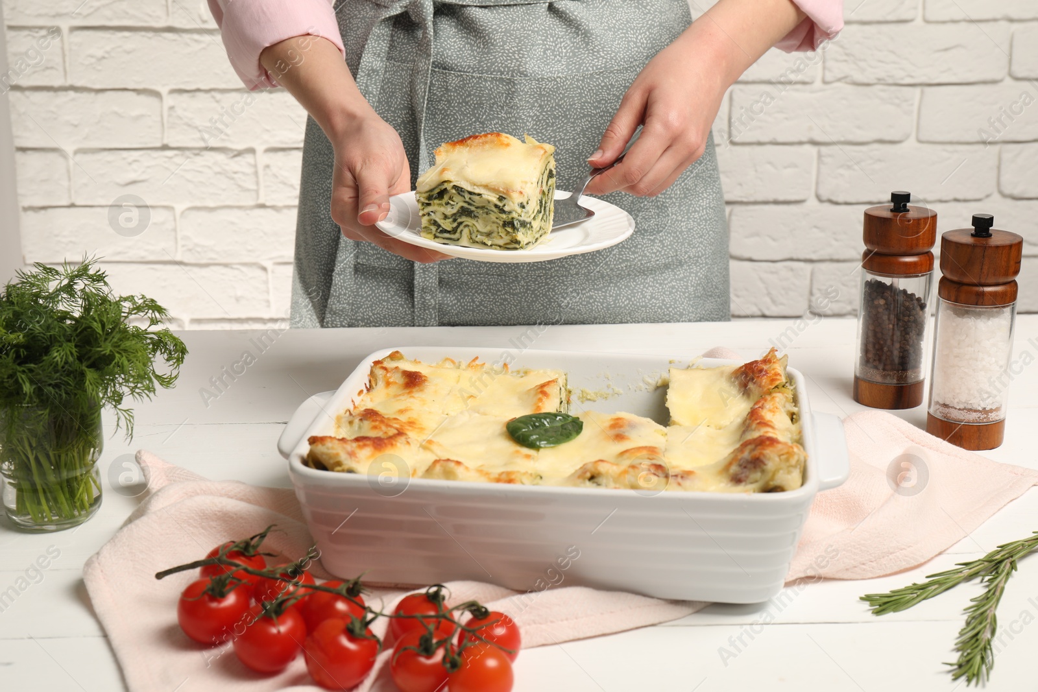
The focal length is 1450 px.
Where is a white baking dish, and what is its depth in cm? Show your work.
Pixel: (560, 517)
Opposite edges: (299, 496), (839, 484)
Size in the image = sqrt((839 - 299)**2 + (496 - 484)**2) = 540 px
Physical size ~ 33.0 cm
Depth = focal length * physical size / size in the image = 1450 * 33.0 / 540 = 88.6 cm
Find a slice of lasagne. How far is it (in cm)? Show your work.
Pixel: (489, 192)
Opposite edges: (418, 205), (555, 181)
Size in the image = sqrt((555 - 418)**2 + (205 - 181)**2) = 139 px
Physical size ~ 10.5 cm
Depth = focal length * physical size / size in the image = 1450 * 10.5 / 139 = 109.5 cm
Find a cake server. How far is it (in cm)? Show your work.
Pixel: (573, 202)
Opposite edges: (553, 229), (641, 126)
Size in the image = sqrt((641 - 553)**2 + (229 - 126)**2) = 135 px
Physical size ~ 10.8 cm
Depth = focal length * physical size / size in the image = 1450 * 10.8 / 135 = 116.0 cm
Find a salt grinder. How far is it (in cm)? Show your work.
Pixel: (974, 334)
Opposite edges: (965, 448), (984, 214)
Size in the image = sqrt((984 - 965)**2 + (448 - 214)**2) = 235 px
Physical size ~ 17.3 cm
Depth = focal length * physical size / size in the image = 1450 * 17.3 / 235 = 106.7 cm
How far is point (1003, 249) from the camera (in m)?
1.036
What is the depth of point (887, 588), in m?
0.935
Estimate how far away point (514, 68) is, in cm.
129.8
